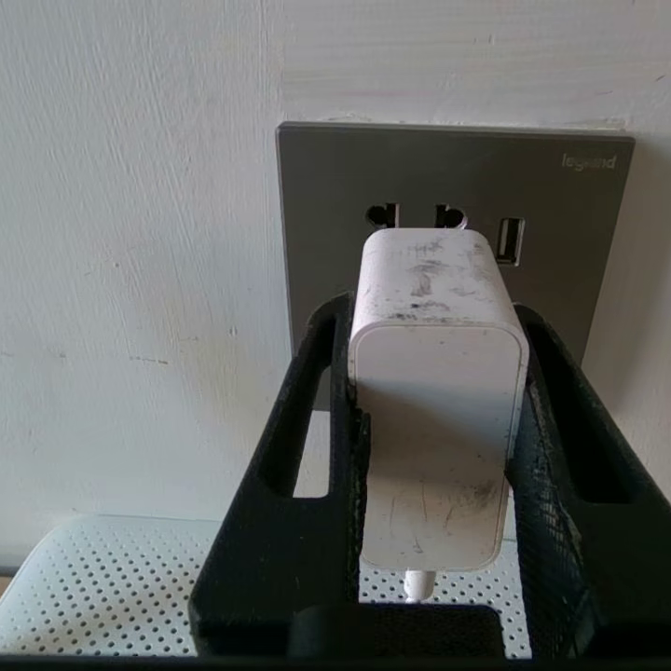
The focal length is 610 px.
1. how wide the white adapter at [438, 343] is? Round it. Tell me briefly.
About 3 cm, judging by the image.
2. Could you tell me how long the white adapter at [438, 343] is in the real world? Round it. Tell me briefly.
Roughly 7 cm at its longest.
